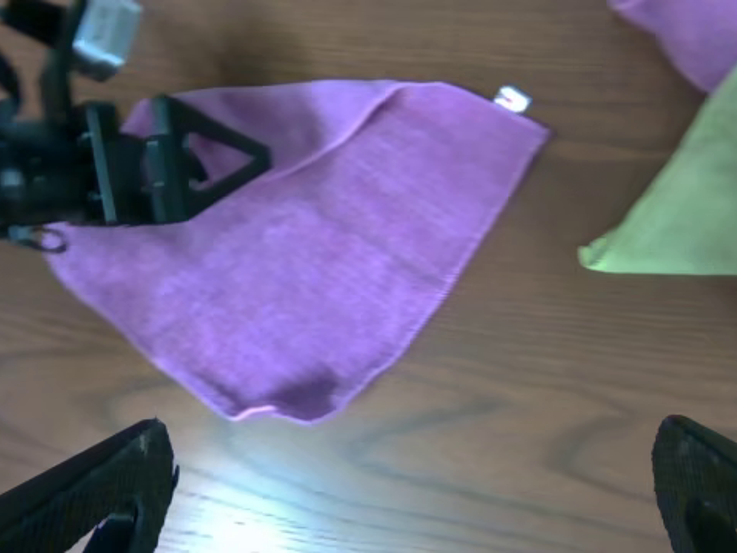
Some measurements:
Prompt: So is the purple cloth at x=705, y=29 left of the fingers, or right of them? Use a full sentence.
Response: To reach the purple cloth at x=705, y=29, the hand has to go right.

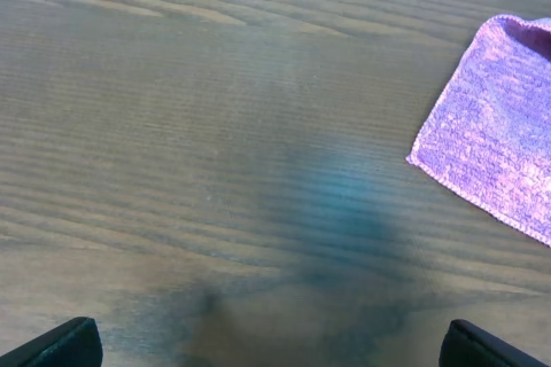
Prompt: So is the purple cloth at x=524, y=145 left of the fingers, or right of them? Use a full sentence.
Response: To reach the purple cloth at x=524, y=145, the hand has to go right.

